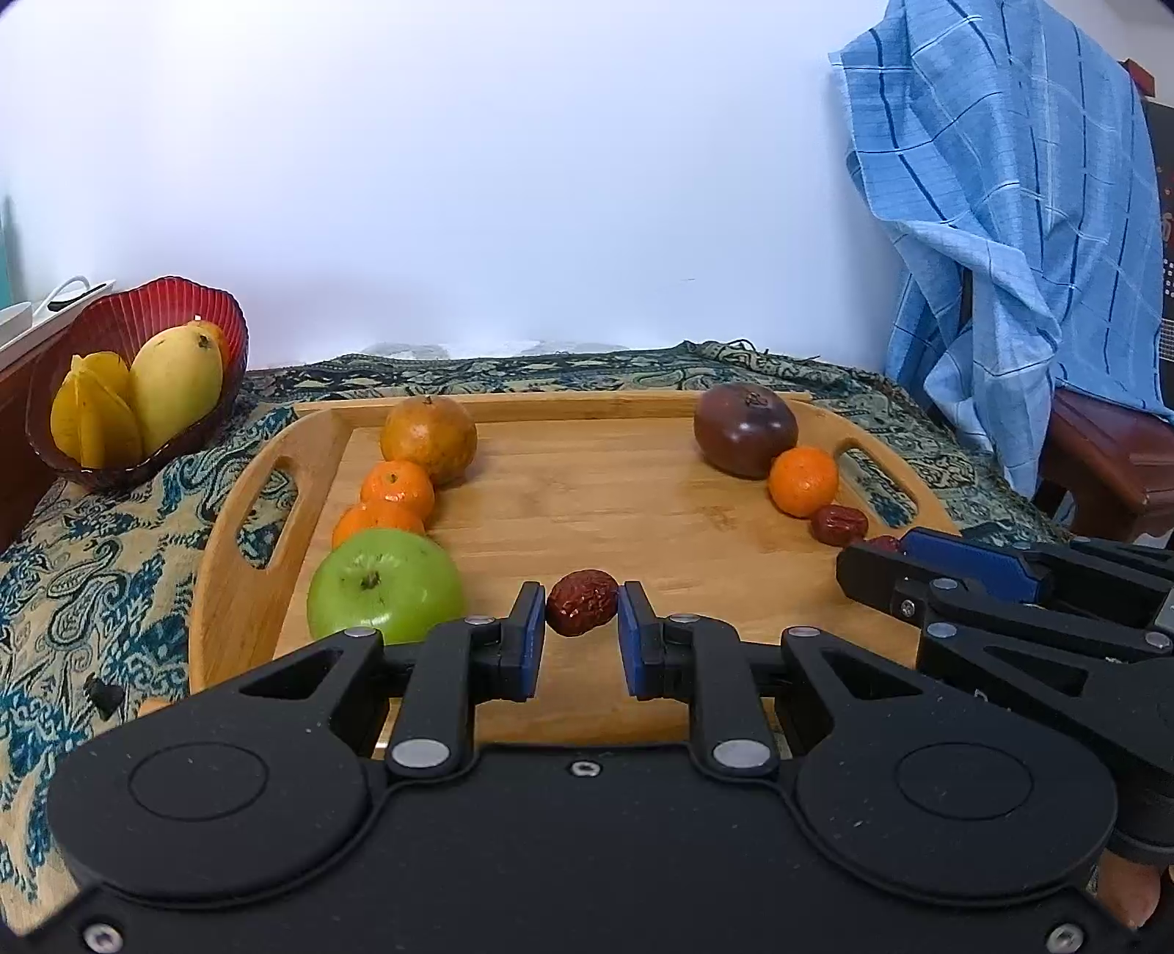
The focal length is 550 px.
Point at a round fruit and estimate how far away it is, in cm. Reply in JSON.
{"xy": [430, 432], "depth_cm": 27.4}
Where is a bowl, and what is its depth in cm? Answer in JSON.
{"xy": [161, 299], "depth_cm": 37.7}
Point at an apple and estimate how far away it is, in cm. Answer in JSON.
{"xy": [389, 581], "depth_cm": 16.2}
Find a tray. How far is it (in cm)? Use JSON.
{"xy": [572, 481], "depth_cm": 30.7}
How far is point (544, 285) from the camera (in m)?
0.575
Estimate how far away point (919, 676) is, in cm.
7.2
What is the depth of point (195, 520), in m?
0.259
